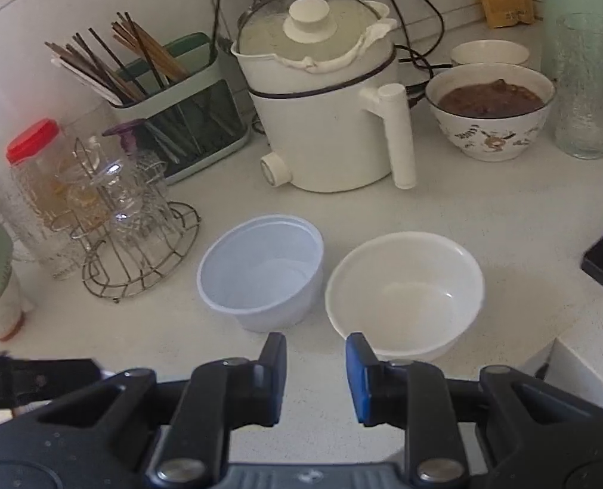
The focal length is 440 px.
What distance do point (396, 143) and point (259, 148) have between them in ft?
0.892

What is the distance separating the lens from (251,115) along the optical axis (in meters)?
0.709

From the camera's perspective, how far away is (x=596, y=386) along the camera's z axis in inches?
10.53

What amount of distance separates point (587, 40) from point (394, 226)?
0.295m

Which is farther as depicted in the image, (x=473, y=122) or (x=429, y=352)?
(x=473, y=122)

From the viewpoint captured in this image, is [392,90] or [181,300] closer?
[392,90]

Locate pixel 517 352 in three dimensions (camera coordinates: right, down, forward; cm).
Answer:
(16.5, 8.4, 30.3)

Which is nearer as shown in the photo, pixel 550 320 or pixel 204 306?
pixel 550 320

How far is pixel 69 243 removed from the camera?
535mm

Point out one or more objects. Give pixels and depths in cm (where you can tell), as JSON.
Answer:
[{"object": "white electric pot", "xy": [324, 96], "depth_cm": 41.1}, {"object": "green kettle", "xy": [598, 0], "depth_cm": 40.2}, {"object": "glass", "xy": [584, 90]}]

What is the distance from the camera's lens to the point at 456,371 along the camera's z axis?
30.9cm

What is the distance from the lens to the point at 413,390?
8.4 cm

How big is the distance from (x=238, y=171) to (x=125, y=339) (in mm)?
281

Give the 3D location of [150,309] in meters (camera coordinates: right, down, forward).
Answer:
(-0.162, 0.070, 0.450)

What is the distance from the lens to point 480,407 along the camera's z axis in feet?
0.272

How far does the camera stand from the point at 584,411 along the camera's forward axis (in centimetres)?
6.5

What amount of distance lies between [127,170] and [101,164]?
72 millimetres

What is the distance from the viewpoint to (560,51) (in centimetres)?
39.4
